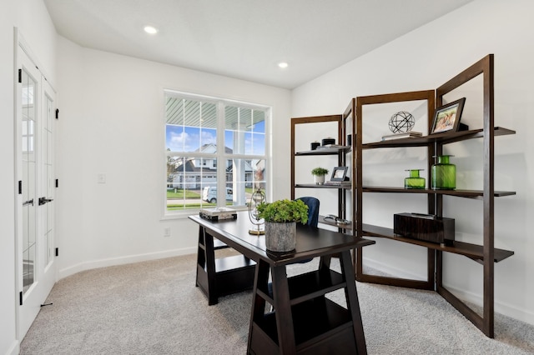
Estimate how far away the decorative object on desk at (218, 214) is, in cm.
247.1
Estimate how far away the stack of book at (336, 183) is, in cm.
336.5
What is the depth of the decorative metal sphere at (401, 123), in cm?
293.2
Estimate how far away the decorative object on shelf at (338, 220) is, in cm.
336.2
